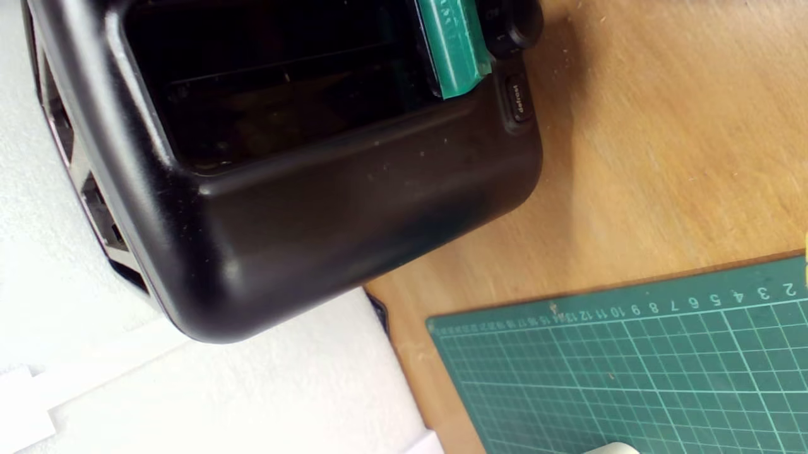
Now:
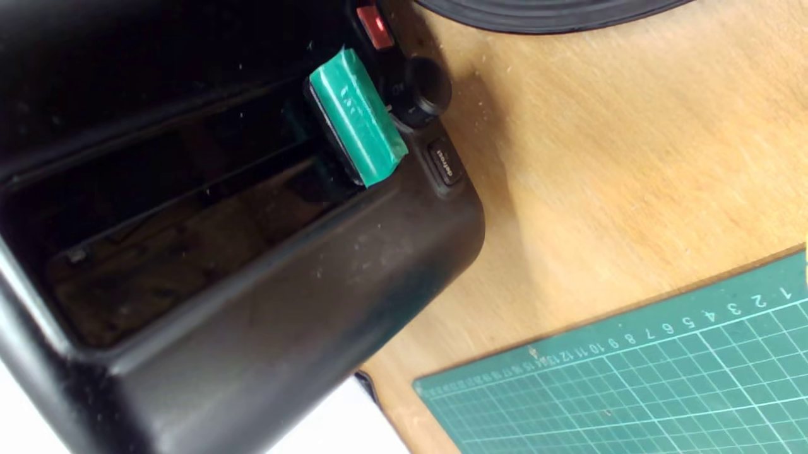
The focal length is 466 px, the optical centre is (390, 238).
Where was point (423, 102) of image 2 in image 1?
[513, 31]
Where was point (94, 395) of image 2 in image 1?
[185, 207]
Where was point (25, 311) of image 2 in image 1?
[139, 121]
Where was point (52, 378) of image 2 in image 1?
[149, 184]
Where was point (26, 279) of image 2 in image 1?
[145, 94]
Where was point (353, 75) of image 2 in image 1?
out of view
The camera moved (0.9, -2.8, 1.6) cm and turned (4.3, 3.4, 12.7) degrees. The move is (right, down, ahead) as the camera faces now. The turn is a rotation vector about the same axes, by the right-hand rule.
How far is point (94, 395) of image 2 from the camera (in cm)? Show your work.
Match in image 1: (185, 207)
Lens distortion: small
Corrected for the turn = (185, 207) rotated by (-4.3, -3.4, -12.7) degrees = (153, 292)
Parallax in y = 292 - 395 = -103 px
Pixels from centre = 292 - 238 = 54 px
Depth = (focal length * move down - pixels from centre * move ahead) / parallax = (466 * (-2.8) - 54 * 1.6) / (-103) = (-1304.8 - 86.4) / (-103) = -1391.2 / (-103) = 13.5 cm
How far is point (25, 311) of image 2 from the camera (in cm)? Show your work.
Match in image 1: (139, 121)
Lens distortion: small
Corrected for the turn = (139, 121) rotated by (-4.3, -3.4, -12.7) degrees = (89, 216)
Parallax in y = 216 - 311 = -95 px
Pixels from centre = 216 - 238 = -22 px
Depth = (focal length * move down - pixels from centre * move ahead) / parallax = (466 * (-2.8) - (-22) * 1.6) / (-95) = (-1304.8 - (-35.2)) / (-95) = -1269.6 / (-95) = 13.4 cm
